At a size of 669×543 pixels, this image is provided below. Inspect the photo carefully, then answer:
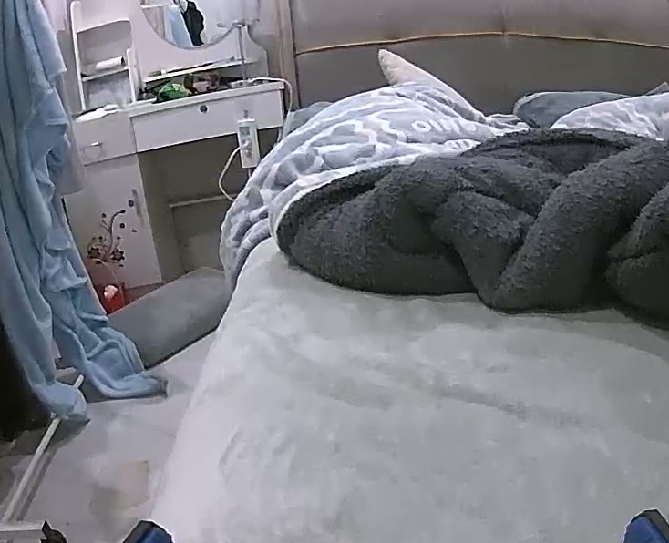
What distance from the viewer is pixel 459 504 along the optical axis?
278 millimetres

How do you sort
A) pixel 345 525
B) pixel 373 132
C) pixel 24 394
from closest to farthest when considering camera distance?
pixel 345 525 → pixel 24 394 → pixel 373 132

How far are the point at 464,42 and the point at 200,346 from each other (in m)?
1.309

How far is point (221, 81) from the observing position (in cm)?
185.4

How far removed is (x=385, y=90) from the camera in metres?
1.421

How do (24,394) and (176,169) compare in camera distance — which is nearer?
(24,394)

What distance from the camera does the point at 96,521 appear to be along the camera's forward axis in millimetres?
911

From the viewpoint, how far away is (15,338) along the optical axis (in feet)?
3.701

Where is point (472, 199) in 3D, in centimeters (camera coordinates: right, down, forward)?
(13.0, -7.0, 52.3)

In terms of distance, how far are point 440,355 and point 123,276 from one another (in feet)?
5.282

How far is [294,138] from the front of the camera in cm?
123.0

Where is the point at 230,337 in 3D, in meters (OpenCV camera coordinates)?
(-0.106, 0.065, 0.556)

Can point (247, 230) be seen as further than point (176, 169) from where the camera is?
No

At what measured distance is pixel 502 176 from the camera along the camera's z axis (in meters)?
0.553

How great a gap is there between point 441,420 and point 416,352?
0.337ft

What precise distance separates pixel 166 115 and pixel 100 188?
12.64 inches

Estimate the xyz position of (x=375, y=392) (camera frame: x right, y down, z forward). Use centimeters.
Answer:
(3.0, 8.7, 40.0)

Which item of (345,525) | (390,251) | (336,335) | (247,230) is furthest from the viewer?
(247,230)

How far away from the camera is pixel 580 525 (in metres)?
0.247

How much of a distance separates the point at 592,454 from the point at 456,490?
0.089 m

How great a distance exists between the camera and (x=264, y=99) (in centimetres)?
170.1

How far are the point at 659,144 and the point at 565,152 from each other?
168 mm
